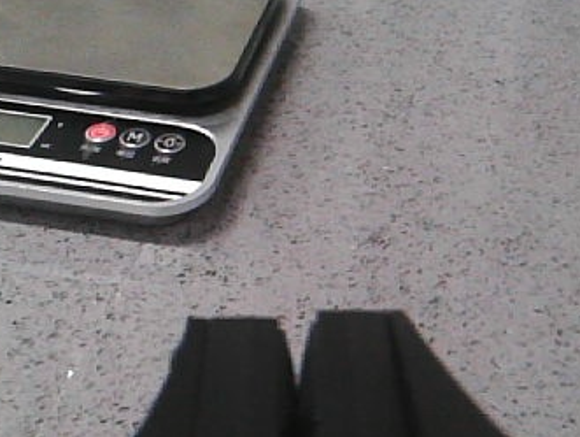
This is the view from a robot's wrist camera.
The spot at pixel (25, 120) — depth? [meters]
about 0.354 meters

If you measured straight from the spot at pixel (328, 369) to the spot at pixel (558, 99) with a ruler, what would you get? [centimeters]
about 34.5 centimeters

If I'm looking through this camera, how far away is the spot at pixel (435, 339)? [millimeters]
about 296 millimeters

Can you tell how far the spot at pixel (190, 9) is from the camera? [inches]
about 15.8 inches

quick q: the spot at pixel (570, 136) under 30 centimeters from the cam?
no

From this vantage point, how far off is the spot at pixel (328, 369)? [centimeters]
about 9.8 centimeters

